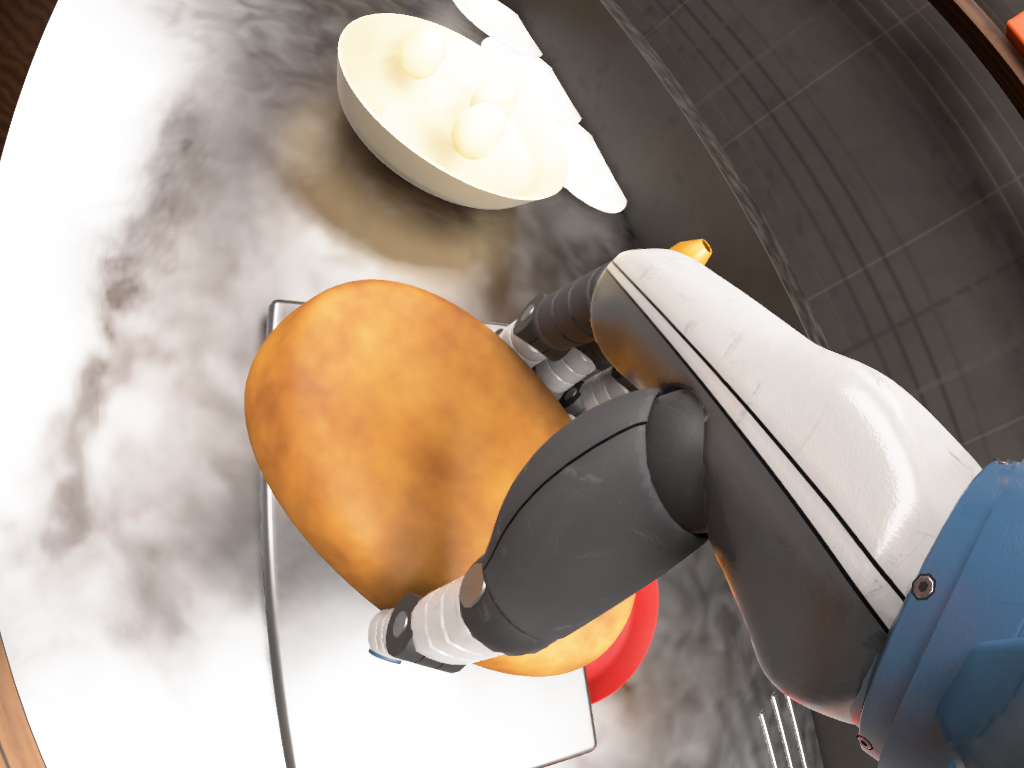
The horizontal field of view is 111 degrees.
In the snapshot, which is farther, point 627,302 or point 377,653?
point 377,653

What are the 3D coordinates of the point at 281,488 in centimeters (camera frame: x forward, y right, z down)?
(18.2, -8.7, 3.9)

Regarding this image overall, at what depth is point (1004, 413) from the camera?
3.676 ft

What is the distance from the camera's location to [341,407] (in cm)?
18.3

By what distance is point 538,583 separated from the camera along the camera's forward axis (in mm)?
114

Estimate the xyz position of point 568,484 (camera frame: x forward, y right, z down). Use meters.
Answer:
(0.107, 0.012, 0.021)

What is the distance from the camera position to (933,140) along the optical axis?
117.6 centimetres

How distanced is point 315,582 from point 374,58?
0.665 metres

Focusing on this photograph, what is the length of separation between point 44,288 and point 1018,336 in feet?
6.771

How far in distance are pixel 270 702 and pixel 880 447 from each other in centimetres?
39.8

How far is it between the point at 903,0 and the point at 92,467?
2.294m

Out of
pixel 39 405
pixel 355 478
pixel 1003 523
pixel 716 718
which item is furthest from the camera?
pixel 716 718

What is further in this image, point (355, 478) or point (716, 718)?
point (716, 718)

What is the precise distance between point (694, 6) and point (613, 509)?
92.89 inches

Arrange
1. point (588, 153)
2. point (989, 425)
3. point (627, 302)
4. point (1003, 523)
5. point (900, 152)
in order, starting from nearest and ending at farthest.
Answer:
1. point (1003, 523)
2. point (627, 302)
3. point (588, 153)
4. point (989, 425)
5. point (900, 152)

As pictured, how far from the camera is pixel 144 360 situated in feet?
1.128

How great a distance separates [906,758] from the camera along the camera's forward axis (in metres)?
0.045

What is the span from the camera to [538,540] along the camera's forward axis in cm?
11.2

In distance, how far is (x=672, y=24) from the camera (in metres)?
1.782

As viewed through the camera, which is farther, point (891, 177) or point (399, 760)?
point (891, 177)

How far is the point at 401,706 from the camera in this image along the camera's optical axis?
0.332 m

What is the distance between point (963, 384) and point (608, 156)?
132.9cm

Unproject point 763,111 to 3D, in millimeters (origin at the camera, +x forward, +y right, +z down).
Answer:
(1597, 920, -997)
